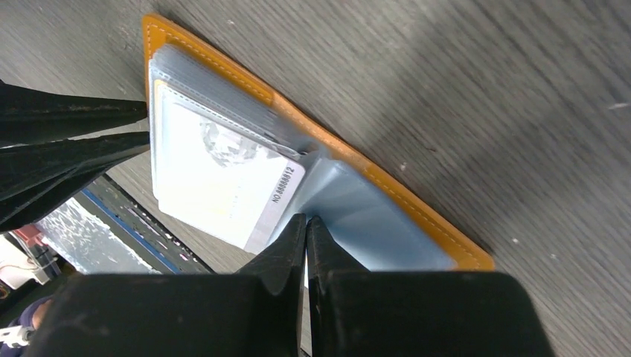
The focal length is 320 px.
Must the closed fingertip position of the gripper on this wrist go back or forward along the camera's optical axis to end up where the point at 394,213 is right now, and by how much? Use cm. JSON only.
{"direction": "back", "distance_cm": 2.9}

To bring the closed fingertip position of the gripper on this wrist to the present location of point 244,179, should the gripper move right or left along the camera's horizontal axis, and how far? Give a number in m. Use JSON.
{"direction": "left", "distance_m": 0.025}

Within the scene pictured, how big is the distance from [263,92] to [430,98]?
5.9cm

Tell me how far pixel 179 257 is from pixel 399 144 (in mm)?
257

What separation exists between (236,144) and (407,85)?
6.4 cm

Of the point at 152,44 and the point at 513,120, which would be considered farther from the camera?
the point at 152,44

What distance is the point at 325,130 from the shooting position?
118mm

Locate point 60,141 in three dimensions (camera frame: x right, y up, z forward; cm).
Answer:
(-10.0, 1.6, 12.7)

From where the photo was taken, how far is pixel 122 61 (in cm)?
15.5

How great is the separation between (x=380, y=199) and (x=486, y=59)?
58 millimetres

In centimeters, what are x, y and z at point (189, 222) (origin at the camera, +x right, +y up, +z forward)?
(-6.5, -2.1, 17.0)

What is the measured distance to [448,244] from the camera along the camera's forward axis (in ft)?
0.390

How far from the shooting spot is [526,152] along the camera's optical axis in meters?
0.088

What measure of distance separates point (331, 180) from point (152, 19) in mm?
91

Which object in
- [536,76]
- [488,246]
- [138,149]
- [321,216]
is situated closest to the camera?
[536,76]

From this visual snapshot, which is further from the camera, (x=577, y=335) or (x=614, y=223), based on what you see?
(x=577, y=335)

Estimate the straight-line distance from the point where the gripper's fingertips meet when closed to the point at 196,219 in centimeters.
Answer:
5.9

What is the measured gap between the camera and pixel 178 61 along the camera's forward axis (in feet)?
0.384

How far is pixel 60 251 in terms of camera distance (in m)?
0.636

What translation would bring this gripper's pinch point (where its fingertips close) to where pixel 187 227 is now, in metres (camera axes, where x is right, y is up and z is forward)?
(-0.091, -0.016, 0.093)

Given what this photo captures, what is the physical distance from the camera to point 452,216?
4.49 inches

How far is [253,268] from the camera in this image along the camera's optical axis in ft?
0.278

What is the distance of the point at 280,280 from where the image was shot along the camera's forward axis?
0.241 feet

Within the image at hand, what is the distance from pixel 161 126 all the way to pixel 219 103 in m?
0.029

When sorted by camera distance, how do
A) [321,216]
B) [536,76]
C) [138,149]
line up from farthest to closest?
[138,149] → [321,216] → [536,76]

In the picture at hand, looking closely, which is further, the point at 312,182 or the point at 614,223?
the point at 312,182

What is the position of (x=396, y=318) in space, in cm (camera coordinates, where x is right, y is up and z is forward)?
(0.8, -1.3, 3.1)
